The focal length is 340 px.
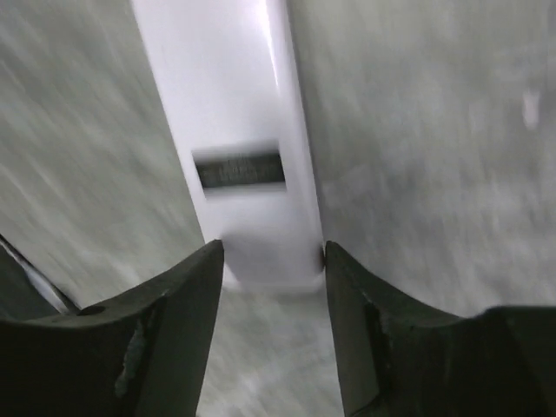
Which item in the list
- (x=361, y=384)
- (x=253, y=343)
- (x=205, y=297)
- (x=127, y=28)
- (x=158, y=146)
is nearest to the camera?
(x=361, y=384)

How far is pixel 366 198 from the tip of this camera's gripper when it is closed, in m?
0.048

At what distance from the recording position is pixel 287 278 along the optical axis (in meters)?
0.154

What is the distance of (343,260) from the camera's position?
0.383ft

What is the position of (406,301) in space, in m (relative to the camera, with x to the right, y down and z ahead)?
(0.029, 0.023, 0.082)

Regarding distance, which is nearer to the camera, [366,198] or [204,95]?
[204,95]

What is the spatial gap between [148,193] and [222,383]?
0.449 ft

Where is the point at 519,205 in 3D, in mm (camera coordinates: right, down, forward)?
(102, -1, 146)

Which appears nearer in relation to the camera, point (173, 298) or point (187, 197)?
point (173, 298)

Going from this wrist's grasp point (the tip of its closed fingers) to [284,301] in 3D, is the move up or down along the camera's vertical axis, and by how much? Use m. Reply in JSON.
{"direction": "down", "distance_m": 0.033}

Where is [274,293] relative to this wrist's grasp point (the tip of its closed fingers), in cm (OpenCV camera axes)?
(0.0, 2.8, 3.5)

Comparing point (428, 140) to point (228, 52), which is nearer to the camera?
point (228, 52)

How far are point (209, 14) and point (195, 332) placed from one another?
10.3 cm

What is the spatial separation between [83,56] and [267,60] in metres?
0.084

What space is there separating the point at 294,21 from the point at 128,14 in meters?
0.066

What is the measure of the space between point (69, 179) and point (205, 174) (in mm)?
81

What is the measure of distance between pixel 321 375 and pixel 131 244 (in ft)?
0.445

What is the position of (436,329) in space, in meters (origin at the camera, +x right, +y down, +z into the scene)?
(0.019, 0.015, 0.042)

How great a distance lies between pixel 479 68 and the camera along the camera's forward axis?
4.96 inches

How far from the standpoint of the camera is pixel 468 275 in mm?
165

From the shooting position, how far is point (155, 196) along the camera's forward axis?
0.551 ft

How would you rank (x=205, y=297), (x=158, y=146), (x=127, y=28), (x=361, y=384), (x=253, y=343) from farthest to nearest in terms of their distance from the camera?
(x=253, y=343)
(x=158, y=146)
(x=127, y=28)
(x=205, y=297)
(x=361, y=384)

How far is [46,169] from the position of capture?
0.555 ft

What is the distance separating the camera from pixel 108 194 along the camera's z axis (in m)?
0.171

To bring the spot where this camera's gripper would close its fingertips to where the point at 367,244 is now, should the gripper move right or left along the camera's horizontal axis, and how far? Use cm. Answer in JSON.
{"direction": "right", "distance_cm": 4.5}

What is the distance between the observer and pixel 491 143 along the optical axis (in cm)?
13.7

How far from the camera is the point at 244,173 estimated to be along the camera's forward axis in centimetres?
13.6
